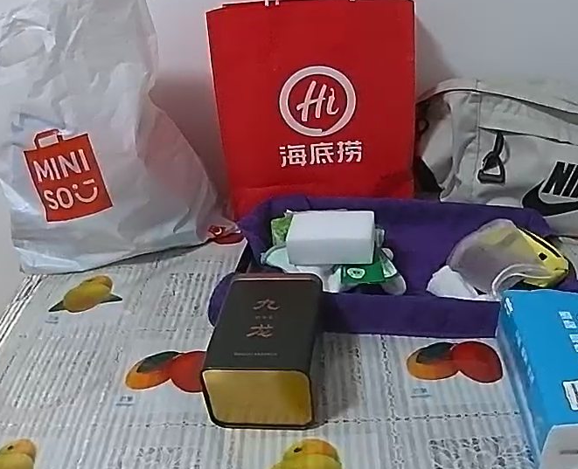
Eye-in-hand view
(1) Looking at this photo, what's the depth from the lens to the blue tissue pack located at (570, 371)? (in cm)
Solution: That's 33.3 cm.
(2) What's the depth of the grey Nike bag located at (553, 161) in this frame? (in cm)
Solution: 58.5 cm, roughly.
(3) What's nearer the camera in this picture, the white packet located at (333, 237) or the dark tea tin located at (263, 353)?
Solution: It's the dark tea tin.
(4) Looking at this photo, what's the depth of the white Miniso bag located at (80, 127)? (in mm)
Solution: 518 mm.
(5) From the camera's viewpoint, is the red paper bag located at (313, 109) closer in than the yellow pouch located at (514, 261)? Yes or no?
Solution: no
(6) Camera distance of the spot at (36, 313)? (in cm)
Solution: Depth: 55.8 cm.
